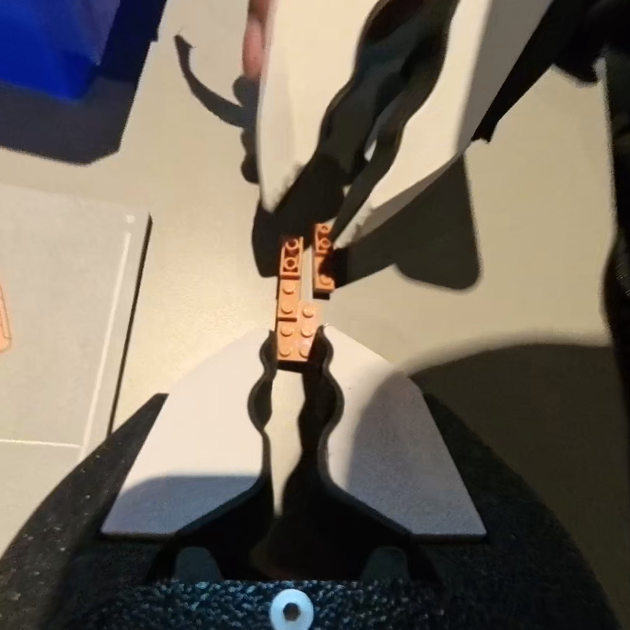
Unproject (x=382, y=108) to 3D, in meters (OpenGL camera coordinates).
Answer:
(0.034, 0.106, -0.212)

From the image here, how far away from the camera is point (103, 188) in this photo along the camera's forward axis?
0.157 m

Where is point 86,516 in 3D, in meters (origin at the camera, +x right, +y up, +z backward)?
(-0.040, -0.036, -0.058)

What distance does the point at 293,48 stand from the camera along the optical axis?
0.358 feet

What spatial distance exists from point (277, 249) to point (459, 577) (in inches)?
5.49

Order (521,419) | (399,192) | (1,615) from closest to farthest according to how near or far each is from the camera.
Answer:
1. (1,615)
2. (399,192)
3. (521,419)

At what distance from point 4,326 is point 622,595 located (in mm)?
272

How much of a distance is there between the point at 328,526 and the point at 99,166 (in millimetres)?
166

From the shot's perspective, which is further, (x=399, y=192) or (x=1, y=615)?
(x=399, y=192)

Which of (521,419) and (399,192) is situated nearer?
(399,192)

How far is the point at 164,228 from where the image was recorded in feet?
0.517

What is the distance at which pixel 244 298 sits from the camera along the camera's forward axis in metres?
0.156

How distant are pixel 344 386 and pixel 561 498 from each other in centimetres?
13.8

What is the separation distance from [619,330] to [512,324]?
0.068 meters

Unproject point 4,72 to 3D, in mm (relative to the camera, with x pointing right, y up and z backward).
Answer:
(-126, 96, -156)

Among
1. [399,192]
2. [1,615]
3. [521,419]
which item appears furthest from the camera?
[521,419]

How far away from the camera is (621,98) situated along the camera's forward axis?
281 millimetres

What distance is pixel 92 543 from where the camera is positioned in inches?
2.14

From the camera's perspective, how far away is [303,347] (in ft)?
0.463

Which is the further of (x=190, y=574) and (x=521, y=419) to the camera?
(x=521, y=419)

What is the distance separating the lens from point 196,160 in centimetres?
17.3

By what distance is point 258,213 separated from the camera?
0.172 metres

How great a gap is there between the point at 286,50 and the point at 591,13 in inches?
9.41
